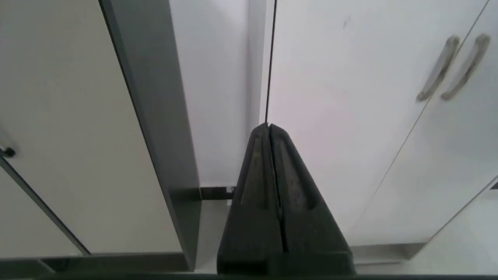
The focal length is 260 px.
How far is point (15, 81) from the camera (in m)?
0.23
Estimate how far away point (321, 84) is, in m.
0.25
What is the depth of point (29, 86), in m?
0.23
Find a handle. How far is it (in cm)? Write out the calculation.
Pixel: (436, 77)
Edges: (423, 100), (457, 36)
Span in the image = √((457 − 423)² + (100 − 36)²) = 72 px
Actual span ≈ 6.5 cm
Depth = focal length × actual span ÷ span in the image = 260 × 6.5 ÷ 72 = 23.5 cm
